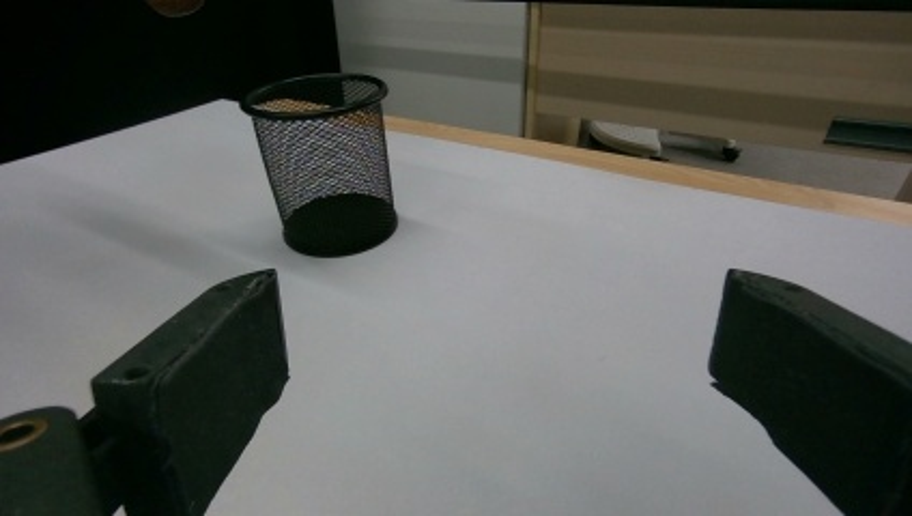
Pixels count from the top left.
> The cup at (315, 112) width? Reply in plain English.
The width across the cup at (315, 112) works out to 7.5 cm.
